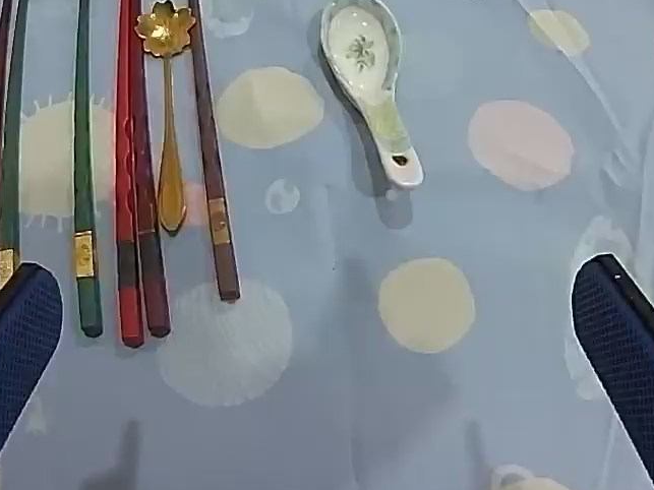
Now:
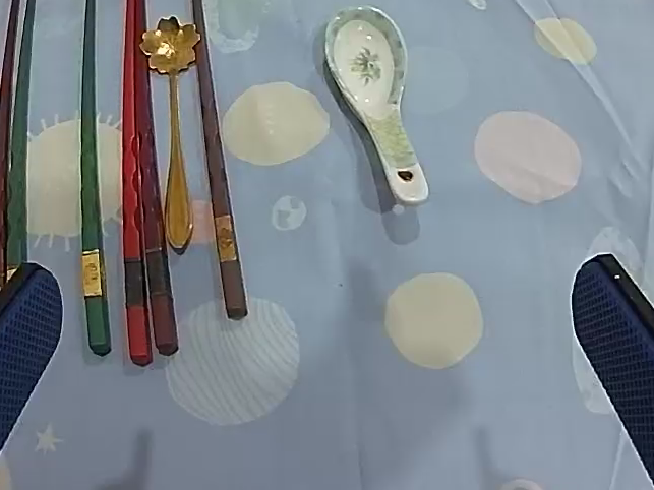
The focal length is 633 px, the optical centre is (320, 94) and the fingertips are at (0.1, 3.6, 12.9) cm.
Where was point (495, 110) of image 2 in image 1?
[489, 98]
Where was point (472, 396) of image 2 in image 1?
[464, 382]
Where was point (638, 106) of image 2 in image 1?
[630, 98]
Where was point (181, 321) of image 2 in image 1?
[173, 303]
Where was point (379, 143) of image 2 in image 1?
[374, 127]
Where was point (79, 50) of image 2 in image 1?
[74, 32]
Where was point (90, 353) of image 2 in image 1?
[81, 335]
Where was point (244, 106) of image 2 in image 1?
[239, 90]
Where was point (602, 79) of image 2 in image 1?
[595, 71]
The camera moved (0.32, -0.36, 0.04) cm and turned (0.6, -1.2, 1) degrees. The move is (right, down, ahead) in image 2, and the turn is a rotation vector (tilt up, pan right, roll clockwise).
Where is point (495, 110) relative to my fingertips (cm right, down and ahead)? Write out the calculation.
Match in image 1: (489, 98)
Lens distortion: small
Without the rotation = (489, 98) rotated by (-0.6, 1.2, -1) degrees = (503, 102)
Parallax in x = 503 − 495 = 8 px, too small to triangulate
Estimated depth ≈ 27.3 cm
Right of the camera ≈ 7.8 cm
Down from the camera ≈ 0.7 cm
From the fingertips = (right, down, depth) − fingertips = (7.8, 0.7, 27.3) − (0.1, 3.6, 12.9) = (7.7, -2.9, 14.4) cm
Between the fingers? no
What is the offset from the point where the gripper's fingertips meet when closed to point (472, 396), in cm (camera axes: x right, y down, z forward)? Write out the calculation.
Match in image 1: (464, 382)
Lens distortion: too large to triangulate
Estimated depth ≈ 18.8 cm
Right of the camera ≈ 5.0 cm
Down from the camera ≈ 10.0 cm
From the fingertips = (right, down, depth) − fingertips = (5.0, 10.0, 18.8) − (0.1, 3.6, 12.9) = (4.9, 6.4, 5.9) cm
Between the fingers? no
